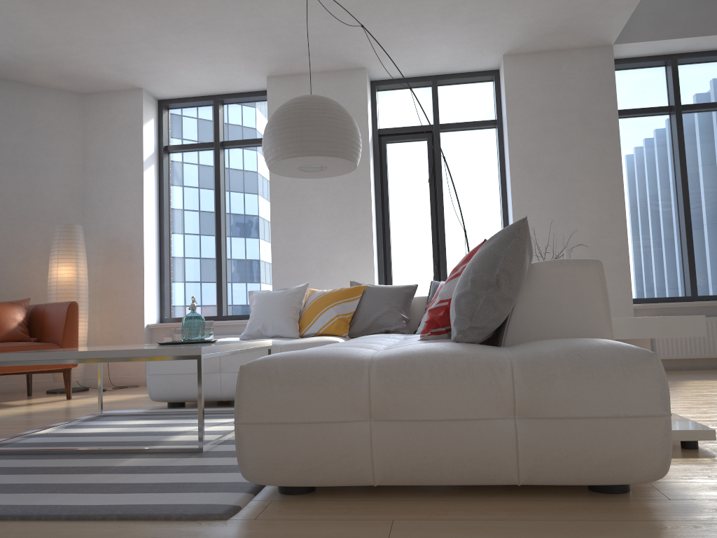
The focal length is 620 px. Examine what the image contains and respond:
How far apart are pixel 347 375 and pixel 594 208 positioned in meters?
4.47

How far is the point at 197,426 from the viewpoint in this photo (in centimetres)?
327

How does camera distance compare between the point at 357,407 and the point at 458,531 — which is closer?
the point at 458,531

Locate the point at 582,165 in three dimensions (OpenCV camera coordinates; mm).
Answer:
(2050, -946, 5689)

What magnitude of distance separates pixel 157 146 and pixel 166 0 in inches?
85.9

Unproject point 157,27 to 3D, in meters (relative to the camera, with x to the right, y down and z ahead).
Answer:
(-1.64, -1.98, 5.09)

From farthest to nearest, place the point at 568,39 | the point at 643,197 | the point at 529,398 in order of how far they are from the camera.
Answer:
the point at 643,197 → the point at 568,39 → the point at 529,398

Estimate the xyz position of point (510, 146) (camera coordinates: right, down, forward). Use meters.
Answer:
(1.41, -1.15, 5.79)

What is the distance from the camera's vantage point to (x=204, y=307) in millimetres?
6540

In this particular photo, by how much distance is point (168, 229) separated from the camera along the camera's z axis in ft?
21.8

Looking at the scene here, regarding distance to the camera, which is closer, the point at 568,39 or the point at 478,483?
the point at 478,483

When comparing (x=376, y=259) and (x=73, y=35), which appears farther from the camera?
(x=376, y=259)

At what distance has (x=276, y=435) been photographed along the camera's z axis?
5.99ft

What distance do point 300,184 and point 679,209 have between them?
366 cm

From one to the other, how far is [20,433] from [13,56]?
149 inches

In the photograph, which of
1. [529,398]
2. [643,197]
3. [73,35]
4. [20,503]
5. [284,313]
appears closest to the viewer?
[529,398]

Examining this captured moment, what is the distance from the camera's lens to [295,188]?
238 inches

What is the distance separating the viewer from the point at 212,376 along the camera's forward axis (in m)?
4.09

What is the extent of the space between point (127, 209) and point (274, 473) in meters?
5.03

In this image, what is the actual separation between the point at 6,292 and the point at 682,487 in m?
5.86

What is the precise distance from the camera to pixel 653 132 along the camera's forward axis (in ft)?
20.0

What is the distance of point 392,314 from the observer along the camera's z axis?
4622 millimetres

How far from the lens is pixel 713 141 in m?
6.00
